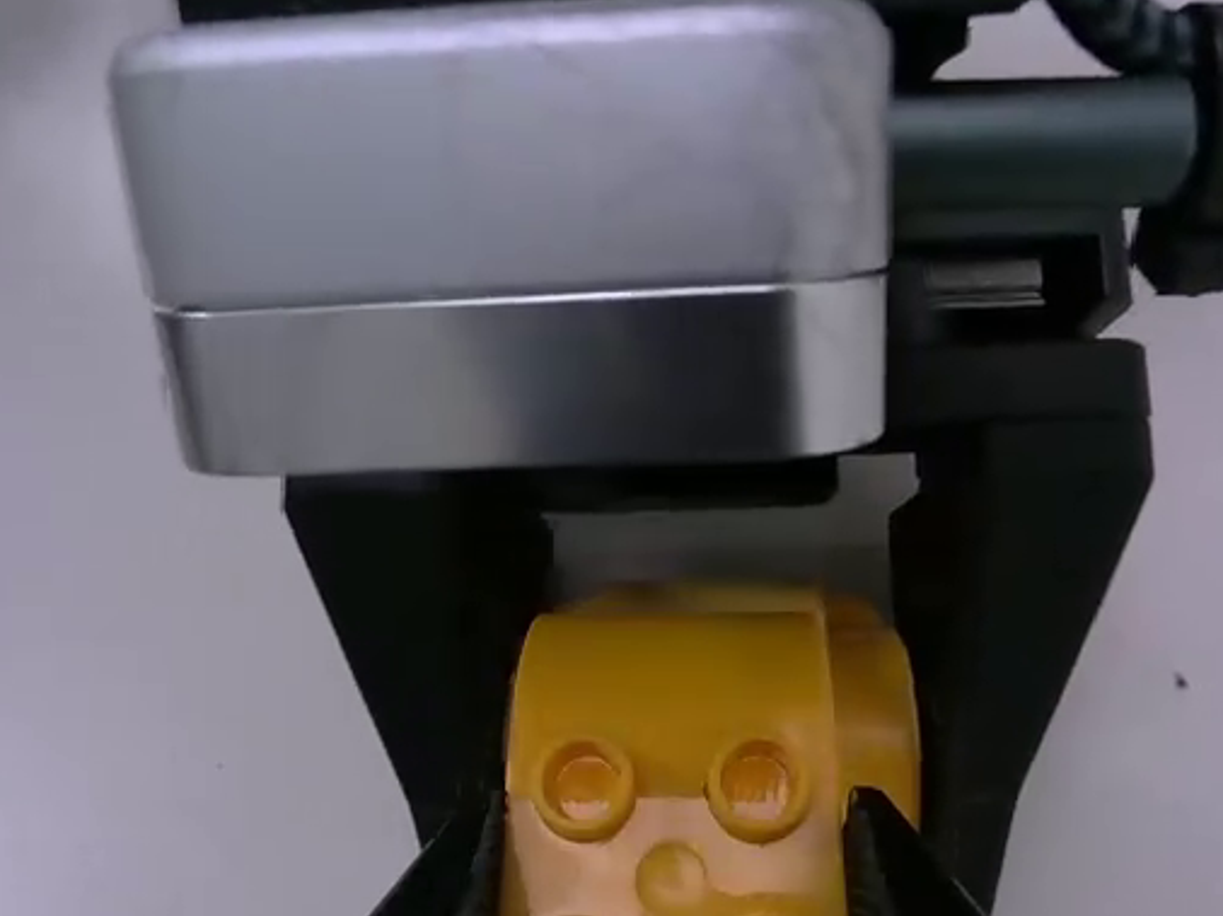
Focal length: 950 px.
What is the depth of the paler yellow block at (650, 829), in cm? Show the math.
Actual size ≈ 3.1 cm
Opposite edges: (507, 819), (840, 843)
Size in pixels = √((840 - 507)² + (843 - 819)²) = 334 px
Depth = focal length · actual size / size in pixels = 950 · 3.1 / 334 = 8.8 cm
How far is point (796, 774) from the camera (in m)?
0.088
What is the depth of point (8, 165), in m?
0.260
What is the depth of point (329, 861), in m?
0.152
